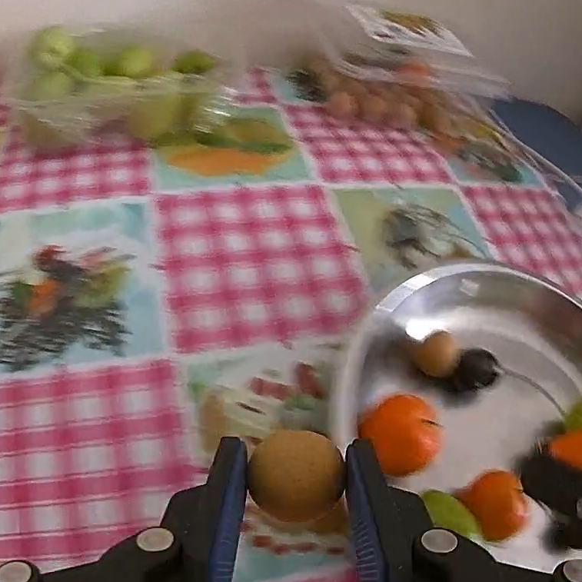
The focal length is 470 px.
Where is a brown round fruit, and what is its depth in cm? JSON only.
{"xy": [296, 475], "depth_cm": 11.5}
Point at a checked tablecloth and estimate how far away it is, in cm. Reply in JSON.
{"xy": [52, 447], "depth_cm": 20.4}
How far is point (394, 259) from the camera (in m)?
0.31
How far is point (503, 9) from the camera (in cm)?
42.9
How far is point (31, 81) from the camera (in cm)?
28.4
